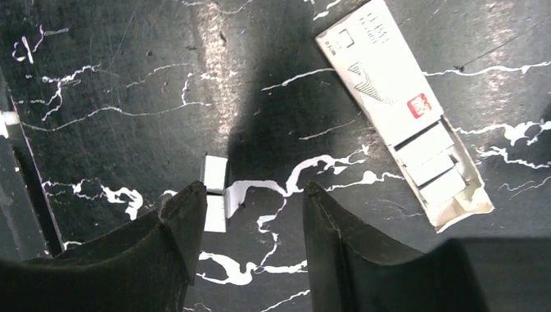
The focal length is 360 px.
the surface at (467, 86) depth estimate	15.8 cm
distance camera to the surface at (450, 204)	16.9 cm
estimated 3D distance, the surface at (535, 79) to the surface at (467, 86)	2.9 cm
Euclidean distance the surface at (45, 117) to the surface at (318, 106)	14.0 cm
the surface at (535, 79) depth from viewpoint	15.5 cm
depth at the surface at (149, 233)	8.8 cm
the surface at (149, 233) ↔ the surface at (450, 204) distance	14.0 cm
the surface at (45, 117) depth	18.0 cm
